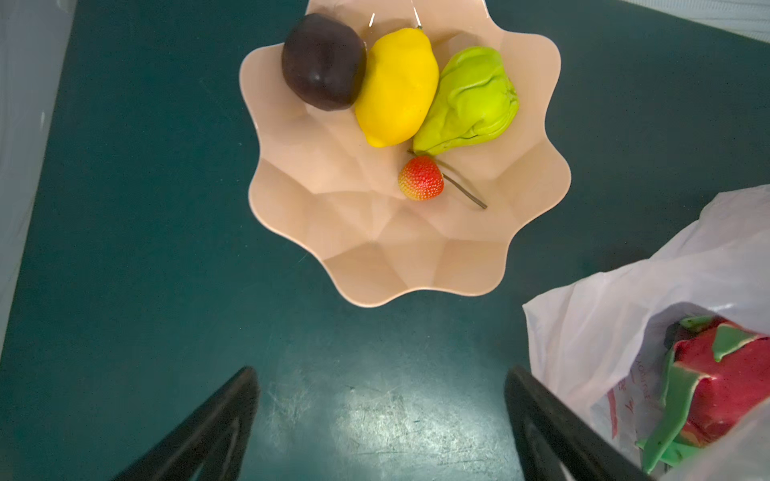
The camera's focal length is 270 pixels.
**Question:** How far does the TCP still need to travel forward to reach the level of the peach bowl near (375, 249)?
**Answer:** 15 cm

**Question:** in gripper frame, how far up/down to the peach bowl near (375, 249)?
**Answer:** 3 cm down

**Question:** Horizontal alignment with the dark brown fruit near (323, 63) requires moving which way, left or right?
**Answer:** Left

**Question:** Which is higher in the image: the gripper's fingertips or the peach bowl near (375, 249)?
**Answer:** The peach bowl near (375, 249)

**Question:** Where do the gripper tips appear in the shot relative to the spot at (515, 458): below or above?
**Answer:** Above

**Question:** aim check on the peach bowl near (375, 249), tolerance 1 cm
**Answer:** No

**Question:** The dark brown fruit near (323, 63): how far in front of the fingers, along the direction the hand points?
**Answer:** 15 cm

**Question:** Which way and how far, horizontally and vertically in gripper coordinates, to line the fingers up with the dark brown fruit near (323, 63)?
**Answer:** 4 cm left and 10 cm up

